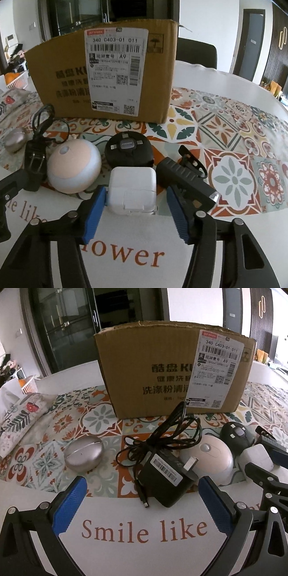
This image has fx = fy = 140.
> Which one is less deep in the scene, the white charger cube at pixel (131, 190) or the black round gadget at pixel (127, 147)?
the white charger cube
> The patterned tablecloth at pixel (234, 124) is further than the pink round mouse at pixel (73, 168) by how much? No need to be exact.
approximately 11 cm
> If I'm looking through this camera, how far away is point (233, 146)? No need to be exact.
approximately 19 cm
> How far are the pink round mouse at pixel (73, 168) and the patterned tablecloth at pixel (234, 124) from each other? No need to be exact.
approximately 28 cm
> Need depth of point (231, 194) from the camera. No need to be exact.
approximately 14 cm
> distance from camera to point (182, 212)? No need to be exact.
approximately 8 cm
> Identify the one closer to the camera: point (64, 82) or point (123, 237).
point (123, 237)
